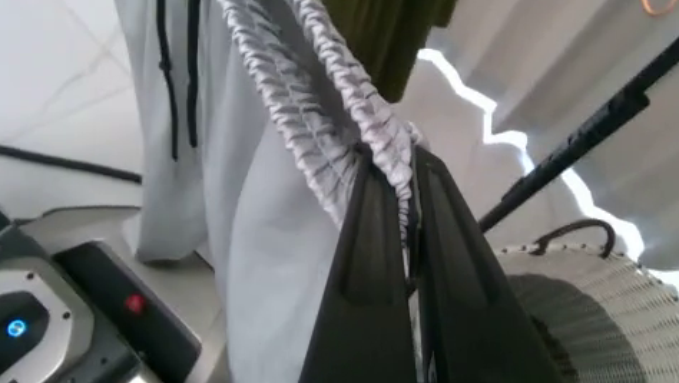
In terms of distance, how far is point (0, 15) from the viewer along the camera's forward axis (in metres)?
1.212

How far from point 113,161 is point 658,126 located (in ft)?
4.513

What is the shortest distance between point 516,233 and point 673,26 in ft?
2.104

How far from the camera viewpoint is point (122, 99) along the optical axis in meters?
1.195

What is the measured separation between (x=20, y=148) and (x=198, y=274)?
577 millimetres

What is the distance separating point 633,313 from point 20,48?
1512 mm

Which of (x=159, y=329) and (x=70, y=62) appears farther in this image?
(x=70, y=62)

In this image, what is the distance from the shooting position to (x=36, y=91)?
1.142m

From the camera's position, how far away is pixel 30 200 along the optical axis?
100.4 cm

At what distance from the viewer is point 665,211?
1.281 m

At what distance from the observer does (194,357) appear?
72.5 centimetres

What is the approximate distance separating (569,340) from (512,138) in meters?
0.699

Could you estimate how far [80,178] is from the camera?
3.496 feet

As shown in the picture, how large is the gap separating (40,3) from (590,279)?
4.931 feet

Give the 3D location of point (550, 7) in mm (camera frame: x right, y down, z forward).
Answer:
(568, -492, 1189)

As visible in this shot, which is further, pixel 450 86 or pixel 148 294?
pixel 450 86

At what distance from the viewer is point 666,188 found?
1235mm

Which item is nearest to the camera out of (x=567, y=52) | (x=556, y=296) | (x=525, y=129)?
(x=556, y=296)

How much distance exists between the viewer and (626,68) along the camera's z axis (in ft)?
3.639

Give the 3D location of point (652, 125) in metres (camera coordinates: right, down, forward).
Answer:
(0.830, -0.174, 1.168)

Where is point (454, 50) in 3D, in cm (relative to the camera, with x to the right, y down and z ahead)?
(39.1, -47.4, 152.4)

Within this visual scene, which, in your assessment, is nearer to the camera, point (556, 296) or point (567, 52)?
point (556, 296)

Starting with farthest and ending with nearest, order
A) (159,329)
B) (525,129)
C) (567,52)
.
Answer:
(525,129)
(567,52)
(159,329)
